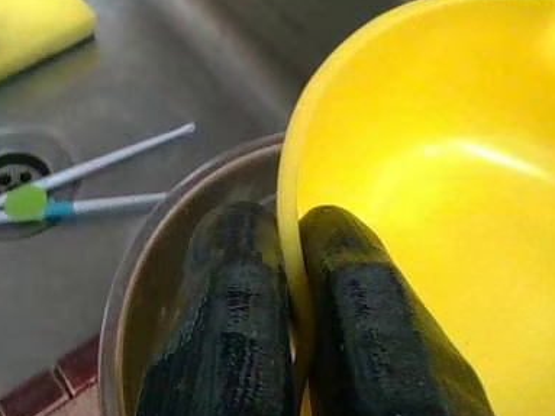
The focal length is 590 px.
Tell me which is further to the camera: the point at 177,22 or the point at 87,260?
the point at 177,22

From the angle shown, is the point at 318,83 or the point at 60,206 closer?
the point at 318,83

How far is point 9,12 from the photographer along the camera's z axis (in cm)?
39.7

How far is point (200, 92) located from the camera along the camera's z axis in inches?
16.89

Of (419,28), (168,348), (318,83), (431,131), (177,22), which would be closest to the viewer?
(168,348)

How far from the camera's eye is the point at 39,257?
356 millimetres

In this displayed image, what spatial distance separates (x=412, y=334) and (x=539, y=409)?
9.4cm

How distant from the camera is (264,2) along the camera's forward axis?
392 mm

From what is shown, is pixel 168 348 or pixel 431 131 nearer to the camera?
pixel 168 348

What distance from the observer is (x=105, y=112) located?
0.414m

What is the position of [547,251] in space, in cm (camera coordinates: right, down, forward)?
(7.0, 1.1, 15.6)

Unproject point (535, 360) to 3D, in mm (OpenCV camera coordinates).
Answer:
(62, 37, 145)

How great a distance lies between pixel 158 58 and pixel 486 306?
1.153ft

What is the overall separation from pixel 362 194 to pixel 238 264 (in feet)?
0.250

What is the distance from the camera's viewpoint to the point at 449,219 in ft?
0.503

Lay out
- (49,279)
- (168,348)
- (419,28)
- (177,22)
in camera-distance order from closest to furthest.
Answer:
(168,348)
(419,28)
(49,279)
(177,22)

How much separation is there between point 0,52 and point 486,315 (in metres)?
0.369

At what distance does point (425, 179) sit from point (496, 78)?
30 mm

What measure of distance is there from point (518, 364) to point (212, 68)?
0.343 metres

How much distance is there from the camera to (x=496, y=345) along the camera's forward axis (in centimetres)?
14.4

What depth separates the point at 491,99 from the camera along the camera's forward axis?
152 millimetres

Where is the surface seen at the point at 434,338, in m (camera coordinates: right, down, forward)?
(0.018, 0.015, 0.067)

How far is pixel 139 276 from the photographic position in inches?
6.42
